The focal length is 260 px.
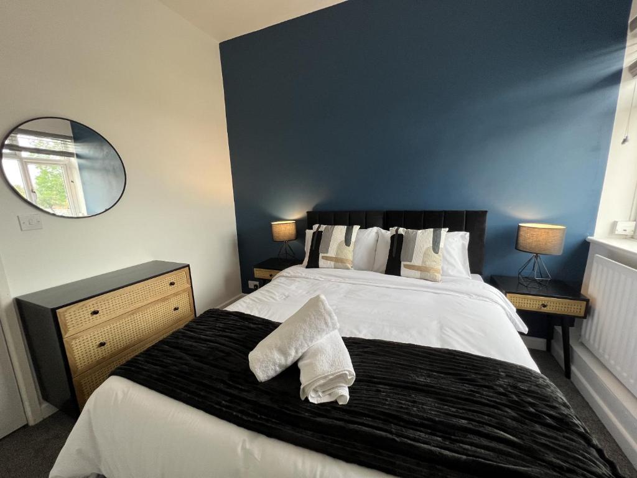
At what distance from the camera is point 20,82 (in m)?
1.54

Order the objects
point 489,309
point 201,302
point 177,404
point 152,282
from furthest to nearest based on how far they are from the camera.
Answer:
1. point 201,302
2. point 152,282
3. point 489,309
4. point 177,404

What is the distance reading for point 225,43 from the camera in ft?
9.55

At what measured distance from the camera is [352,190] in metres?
2.64

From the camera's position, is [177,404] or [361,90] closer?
[177,404]

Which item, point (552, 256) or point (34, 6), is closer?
point (34, 6)

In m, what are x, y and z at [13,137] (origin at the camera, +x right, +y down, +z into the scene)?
(-1.80, -0.60, 1.53)

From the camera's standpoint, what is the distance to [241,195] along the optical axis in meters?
3.22

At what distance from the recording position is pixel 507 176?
211cm

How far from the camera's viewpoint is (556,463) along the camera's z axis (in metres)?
0.67

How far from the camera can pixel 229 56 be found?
9.57 ft

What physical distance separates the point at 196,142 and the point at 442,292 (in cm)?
273

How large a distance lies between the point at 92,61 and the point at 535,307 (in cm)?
365

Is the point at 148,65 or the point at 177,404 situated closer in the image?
the point at 177,404

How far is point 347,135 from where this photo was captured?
2.56m

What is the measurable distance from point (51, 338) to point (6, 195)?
0.88 meters

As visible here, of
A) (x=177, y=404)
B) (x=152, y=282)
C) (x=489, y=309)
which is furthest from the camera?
(x=152, y=282)

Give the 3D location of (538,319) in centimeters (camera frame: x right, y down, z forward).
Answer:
(184, 67, 216)

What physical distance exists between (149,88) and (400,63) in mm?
2215

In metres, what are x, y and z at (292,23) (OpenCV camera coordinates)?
(-0.26, -2.15, 2.58)

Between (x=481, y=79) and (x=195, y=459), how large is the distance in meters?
2.90

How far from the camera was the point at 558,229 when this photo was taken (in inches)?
70.9

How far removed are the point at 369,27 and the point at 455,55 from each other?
31.1 inches
